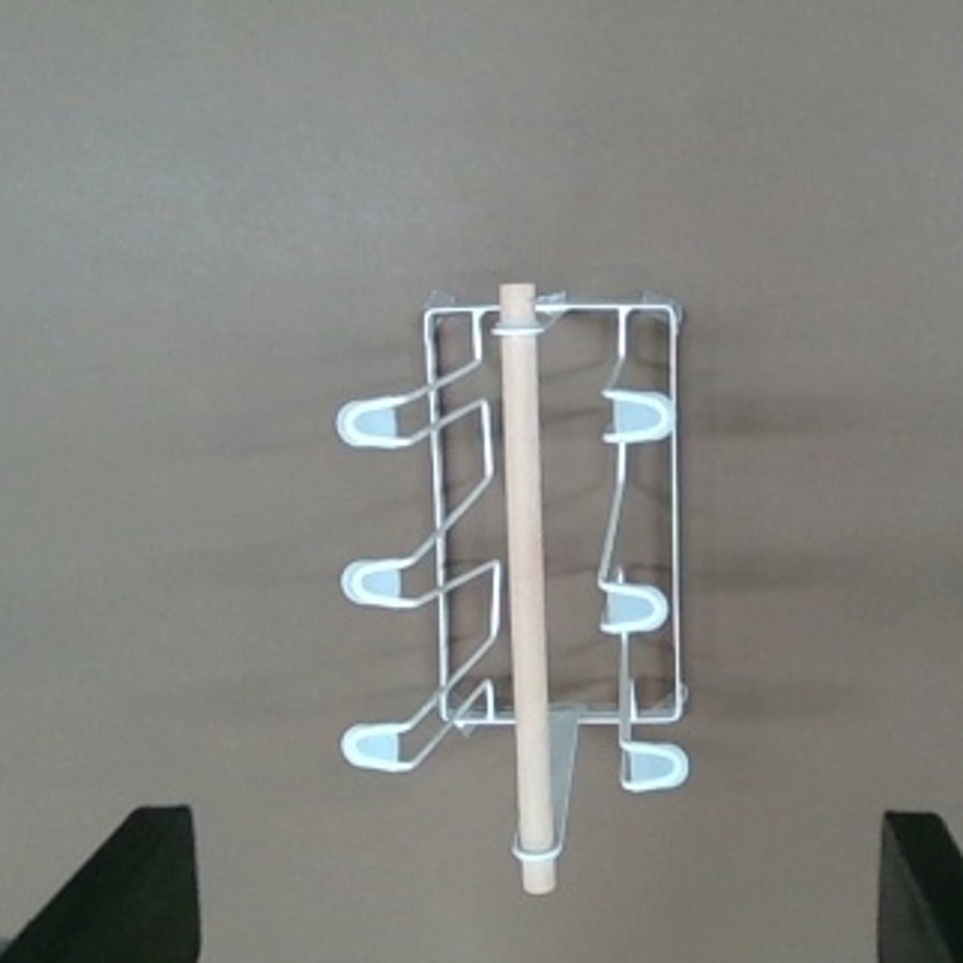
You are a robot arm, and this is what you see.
How far in front of the end effector tip, along its axis, is the wooden rod at (518, 294)? 285 millimeters
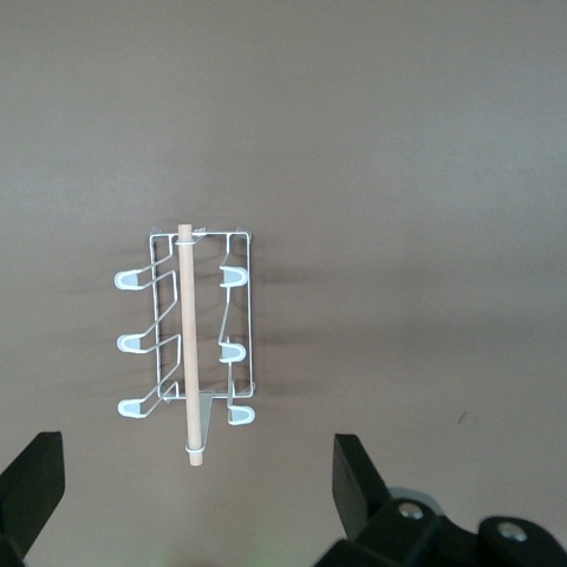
How far in front of the end effector tip, along its axis, is the wooden rod at (184, 229)? 283 millimeters
